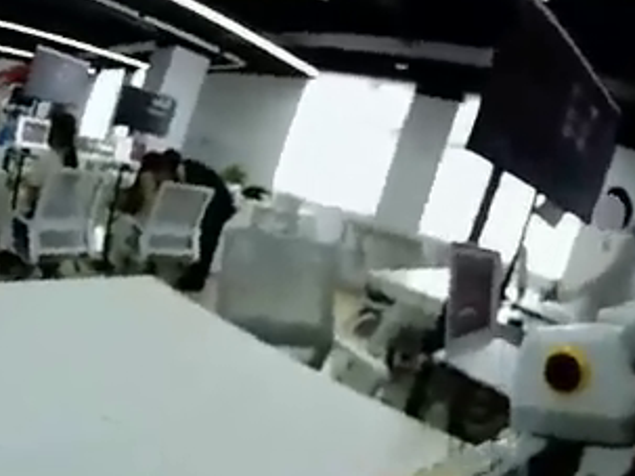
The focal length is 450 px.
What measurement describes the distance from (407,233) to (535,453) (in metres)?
4.52

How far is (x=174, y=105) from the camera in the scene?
351.1 cm

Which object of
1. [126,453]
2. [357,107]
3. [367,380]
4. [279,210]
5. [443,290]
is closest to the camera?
[126,453]

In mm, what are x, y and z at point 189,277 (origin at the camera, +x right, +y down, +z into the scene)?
(-1016, 289, 3392)

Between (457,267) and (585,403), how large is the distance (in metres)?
0.71

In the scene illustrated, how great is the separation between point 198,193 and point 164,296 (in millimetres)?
1879

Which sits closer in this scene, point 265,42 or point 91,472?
point 91,472

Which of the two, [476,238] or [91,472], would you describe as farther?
[476,238]

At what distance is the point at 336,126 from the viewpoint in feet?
17.57

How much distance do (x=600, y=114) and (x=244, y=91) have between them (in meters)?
5.76

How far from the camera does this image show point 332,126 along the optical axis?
17.650ft

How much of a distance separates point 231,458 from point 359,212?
460.7 cm

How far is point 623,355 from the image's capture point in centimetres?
17.7

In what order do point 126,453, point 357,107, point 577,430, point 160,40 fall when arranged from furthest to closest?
point 160,40
point 357,107
point 126,453
point 577,430

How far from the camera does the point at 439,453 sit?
2.190 ft

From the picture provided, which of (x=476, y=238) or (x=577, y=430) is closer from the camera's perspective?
(x=577, y=430)

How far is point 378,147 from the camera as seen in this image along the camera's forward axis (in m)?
5.06

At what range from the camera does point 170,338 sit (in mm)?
879

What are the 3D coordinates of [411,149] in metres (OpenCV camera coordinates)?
(1.028, -0.997, 4.854)

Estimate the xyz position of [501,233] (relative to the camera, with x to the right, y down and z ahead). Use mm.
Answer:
(1776, -57, 4047)

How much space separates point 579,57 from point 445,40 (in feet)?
11.17

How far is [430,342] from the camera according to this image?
3.321 feet

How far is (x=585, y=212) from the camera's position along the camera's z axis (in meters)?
1.00
